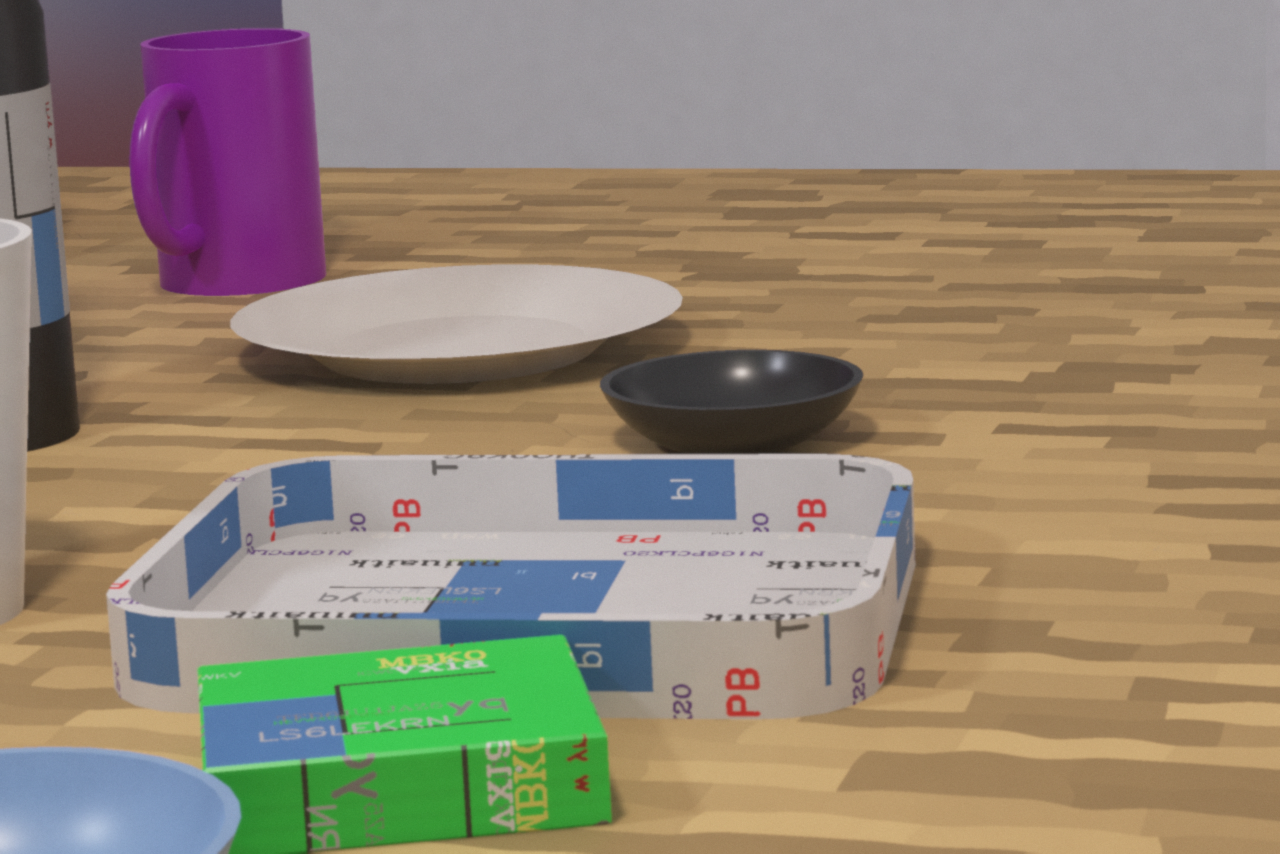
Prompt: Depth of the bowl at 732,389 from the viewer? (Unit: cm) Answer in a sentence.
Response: From the viewpoint of this photo, the bowl at 732,389 is 104.9 cm away.

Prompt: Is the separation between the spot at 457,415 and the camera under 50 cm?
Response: Nope

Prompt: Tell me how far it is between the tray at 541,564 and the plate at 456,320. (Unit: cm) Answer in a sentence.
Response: The segment joining the tray at 541,564 and the plate at 456,320 has a length of 32.7 cm.

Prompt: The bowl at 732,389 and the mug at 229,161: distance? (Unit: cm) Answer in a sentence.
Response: Taking depth into account, the bowl at 732,389 and the mug at 229,161 are 31.0 cm apart.

